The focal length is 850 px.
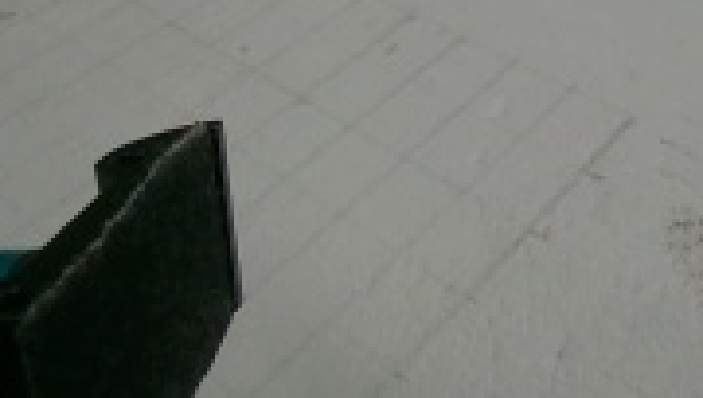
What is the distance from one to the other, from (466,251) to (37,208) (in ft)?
0.350

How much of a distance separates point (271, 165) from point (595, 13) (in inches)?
4.30

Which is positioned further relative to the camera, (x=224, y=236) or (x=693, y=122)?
(x=693, y=122)

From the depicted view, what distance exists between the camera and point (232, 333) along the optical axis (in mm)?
191

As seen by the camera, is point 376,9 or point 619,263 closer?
point 619,263

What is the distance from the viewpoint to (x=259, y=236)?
208 mm

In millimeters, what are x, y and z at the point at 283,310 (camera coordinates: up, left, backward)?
(-24, 14, -193)

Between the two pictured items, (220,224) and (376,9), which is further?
(376,9)

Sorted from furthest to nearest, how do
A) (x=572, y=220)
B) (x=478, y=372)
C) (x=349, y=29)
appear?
(x=349, y=29) → (x=572, y=220) → (x=478, y=372)

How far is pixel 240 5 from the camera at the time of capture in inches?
10.77

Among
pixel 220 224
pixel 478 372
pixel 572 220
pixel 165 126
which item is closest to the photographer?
pixel 220 224

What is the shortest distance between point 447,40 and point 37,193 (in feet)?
0.385

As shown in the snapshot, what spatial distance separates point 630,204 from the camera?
0.199m

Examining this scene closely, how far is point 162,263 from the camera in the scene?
0.091 m

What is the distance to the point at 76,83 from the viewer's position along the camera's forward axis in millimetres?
255

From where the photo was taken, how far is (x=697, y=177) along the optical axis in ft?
0.662

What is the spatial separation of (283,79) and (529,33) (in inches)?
2.89

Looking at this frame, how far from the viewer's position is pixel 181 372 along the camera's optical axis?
0.095 m

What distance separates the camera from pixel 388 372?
17.9 centimetres

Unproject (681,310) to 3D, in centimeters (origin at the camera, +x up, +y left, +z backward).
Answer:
(-2.4, -7.2, -17.8)

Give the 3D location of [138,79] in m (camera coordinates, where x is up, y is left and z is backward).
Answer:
(0.035, 0.060, -0.254)

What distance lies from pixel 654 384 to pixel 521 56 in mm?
108

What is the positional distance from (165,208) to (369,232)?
116 mm
